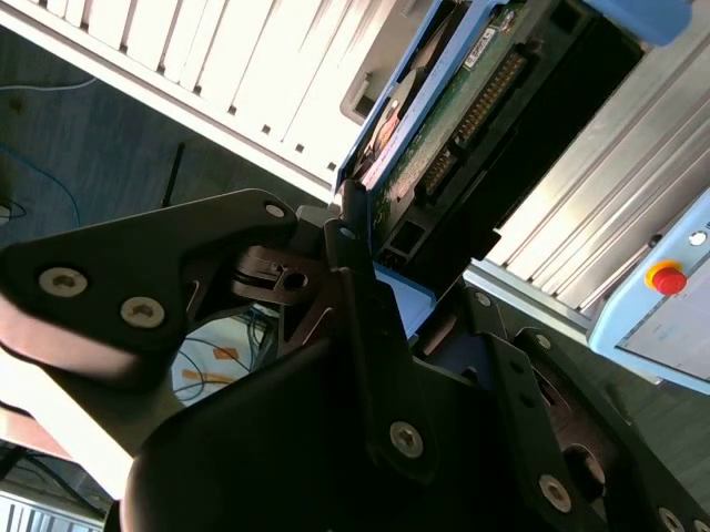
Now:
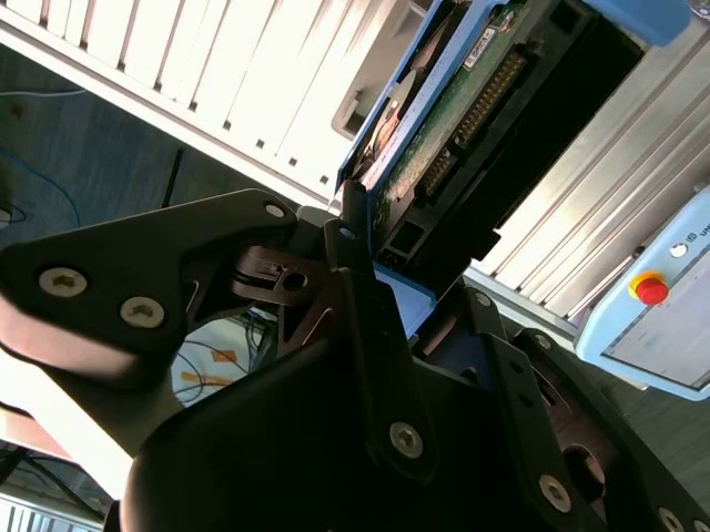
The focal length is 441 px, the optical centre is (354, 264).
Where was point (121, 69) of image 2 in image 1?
[123, 51]
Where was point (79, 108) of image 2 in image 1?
[79, 101]
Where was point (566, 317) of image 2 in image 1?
[578, 309]
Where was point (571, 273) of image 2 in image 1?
[585, 263]
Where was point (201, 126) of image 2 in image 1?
[206, 111]
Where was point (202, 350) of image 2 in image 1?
[203, 348]
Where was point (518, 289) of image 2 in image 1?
[530, 280]
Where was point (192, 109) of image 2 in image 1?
[196, 93]
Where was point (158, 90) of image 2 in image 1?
[161, 73]
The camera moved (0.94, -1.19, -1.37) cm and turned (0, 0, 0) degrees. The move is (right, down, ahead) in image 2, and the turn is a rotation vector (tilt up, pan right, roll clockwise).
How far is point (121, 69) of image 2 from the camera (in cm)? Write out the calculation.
Same point in image 1: (123, 51)
Lens distortion: small
Corrected for the turn = (123, 51) rotated by (0, 0, 0) degrees = (123, 51)
Shift in y = 51 - 69 = -18 px
Pixels from centre = 51 - 264 = -213 px
Depth = (focal length · move down - pixels from centre · move ahead) / shift = (441 · (-1.19) - (-213) · (-1.37)) / (-18) = (-524.79 - 291.81) / (-18) = -816.6 / (-18) = 45.4 cm
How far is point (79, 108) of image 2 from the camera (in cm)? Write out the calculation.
Same point in image 1: (79, 101)
Lens distortion: small
Corrected for the turn = (79, 101) rotated by (0, 0, 0) degrees = (79, 101)
Shift in y = 101 - 108 = -7 px, too small to triangulate
Depth ≈ 130.5 cm
